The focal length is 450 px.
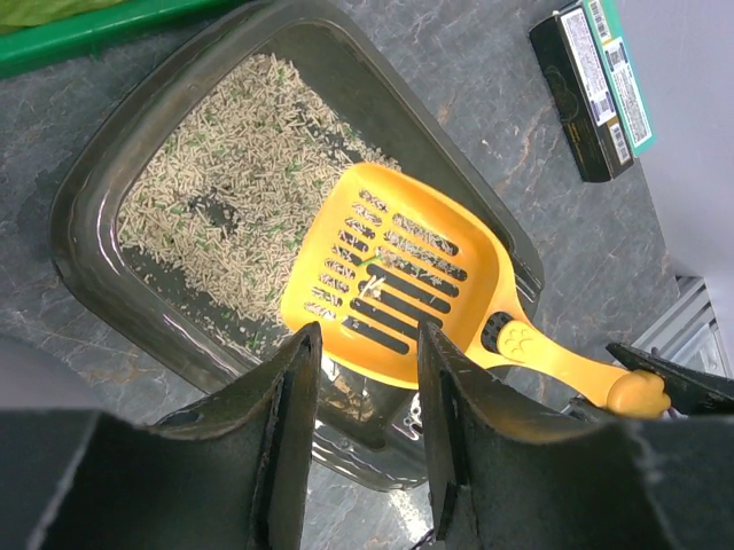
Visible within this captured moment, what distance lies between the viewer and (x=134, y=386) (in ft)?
1.094

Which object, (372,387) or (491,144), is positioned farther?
(491,144)

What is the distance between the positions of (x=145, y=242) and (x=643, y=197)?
59.1 centimetres

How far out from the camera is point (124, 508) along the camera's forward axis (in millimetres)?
39

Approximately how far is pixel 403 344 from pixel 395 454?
0.132 meters

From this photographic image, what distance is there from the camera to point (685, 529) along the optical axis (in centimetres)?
2.9

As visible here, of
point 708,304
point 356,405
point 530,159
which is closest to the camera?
point 356,405

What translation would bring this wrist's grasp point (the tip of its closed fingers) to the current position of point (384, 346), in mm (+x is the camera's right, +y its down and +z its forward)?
(8, 19, 99)

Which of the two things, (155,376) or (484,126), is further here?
(484,126)

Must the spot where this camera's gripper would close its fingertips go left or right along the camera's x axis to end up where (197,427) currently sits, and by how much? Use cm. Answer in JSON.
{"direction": "left", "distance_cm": 2.4}

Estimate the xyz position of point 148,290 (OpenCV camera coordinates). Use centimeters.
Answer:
(-12.2, 0.8, 24.2)

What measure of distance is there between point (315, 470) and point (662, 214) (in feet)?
1.906

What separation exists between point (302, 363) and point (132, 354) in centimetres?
27.6

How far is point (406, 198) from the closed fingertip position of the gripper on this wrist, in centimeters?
11.7

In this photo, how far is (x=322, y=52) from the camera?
32.1 cm

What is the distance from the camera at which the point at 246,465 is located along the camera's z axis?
6.3 centimetres

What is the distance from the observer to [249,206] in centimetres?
36.0

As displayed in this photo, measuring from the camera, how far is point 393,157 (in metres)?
0.406

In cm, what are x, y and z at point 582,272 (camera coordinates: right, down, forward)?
(25.1, -0.5, 54.2)

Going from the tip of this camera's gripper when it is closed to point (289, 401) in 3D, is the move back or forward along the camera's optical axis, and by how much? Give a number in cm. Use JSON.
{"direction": "back", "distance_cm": 5.5}

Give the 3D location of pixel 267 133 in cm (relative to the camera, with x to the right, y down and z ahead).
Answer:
(-8.6, -11.6, 36.3)

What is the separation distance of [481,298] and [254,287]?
0.643 ft

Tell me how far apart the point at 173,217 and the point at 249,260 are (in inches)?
2.55

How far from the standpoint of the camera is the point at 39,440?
0.032 metres

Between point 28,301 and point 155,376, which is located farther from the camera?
point 155,376

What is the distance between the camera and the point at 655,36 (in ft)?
1.761

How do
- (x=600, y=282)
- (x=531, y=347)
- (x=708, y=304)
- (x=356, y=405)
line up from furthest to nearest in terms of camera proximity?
(x=708, y=304) → (x=600, y=282) → (x=356, y=405) → (x=531, y=347)
